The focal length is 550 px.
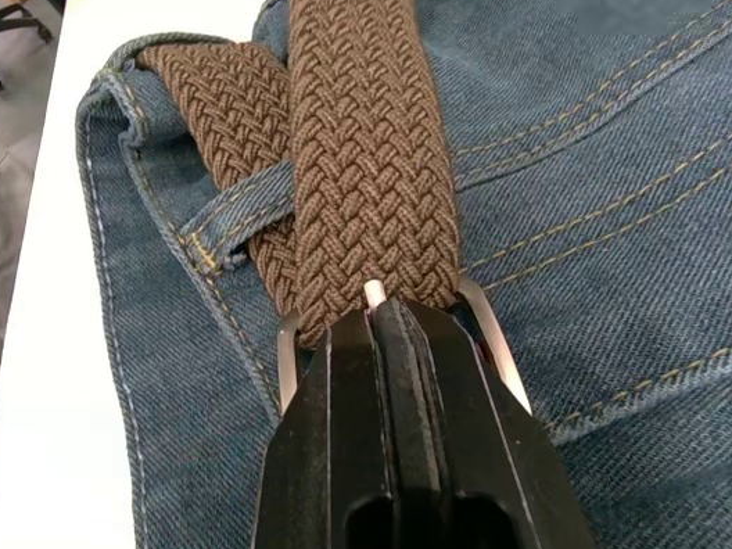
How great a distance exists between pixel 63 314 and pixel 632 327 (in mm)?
167

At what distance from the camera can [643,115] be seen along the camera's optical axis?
12.1cm

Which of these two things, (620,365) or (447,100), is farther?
(447,100)

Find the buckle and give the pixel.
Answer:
(490,340)

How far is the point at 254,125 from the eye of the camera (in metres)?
0.124

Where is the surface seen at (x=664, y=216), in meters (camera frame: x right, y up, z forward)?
(0.057, 0.011, 0.104)

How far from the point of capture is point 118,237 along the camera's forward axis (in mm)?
137

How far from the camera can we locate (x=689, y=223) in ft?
0.332

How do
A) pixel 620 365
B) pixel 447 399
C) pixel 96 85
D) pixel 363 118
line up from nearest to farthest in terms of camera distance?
pixel 447 399
pixel 620 365
pixel 363 118
pixel 96 85

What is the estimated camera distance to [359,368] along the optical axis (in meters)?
0.070

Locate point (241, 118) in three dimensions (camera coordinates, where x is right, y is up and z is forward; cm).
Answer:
(-2.9, 3.6, 12.5)

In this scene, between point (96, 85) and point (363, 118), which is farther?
point (96, 85)

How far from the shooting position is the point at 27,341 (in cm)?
17.4

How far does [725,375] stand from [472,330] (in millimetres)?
40

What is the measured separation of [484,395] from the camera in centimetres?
6.7

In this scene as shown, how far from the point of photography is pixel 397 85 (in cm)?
11.8

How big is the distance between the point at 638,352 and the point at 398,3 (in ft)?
0.336

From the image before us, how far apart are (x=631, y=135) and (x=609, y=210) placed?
0.071ft
